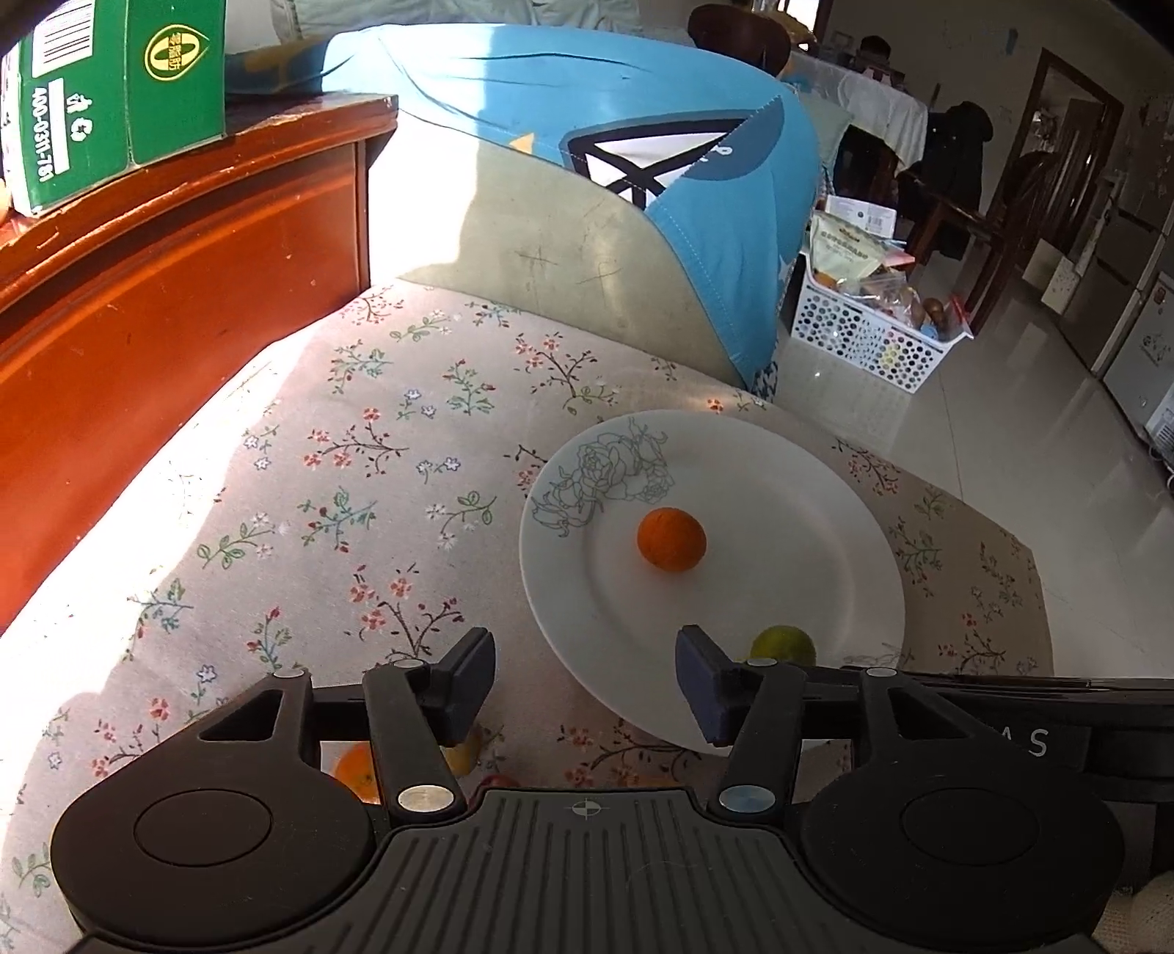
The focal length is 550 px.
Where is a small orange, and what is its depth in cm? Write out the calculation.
Pixel: (671, 540)
Edge pixels: (642, 519), (699, 560)
Apparent size = √((699 - 642)² + (560 - 519)²) = 70 px
Physical size ≈ 3.4 cm
Distance = focal length × physical size / apparent size = 550 × 3.4 / 70 = 26.7 cm
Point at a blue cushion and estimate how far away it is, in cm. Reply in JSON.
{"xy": [587, 118], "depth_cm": 28.1}
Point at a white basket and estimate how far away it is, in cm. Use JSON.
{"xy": [873, 337], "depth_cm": 107.9}
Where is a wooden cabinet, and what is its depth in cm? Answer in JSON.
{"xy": [184, 278], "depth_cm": 23.6}
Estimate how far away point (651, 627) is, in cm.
24.4
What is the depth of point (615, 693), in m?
0.21
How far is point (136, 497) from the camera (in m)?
0.24
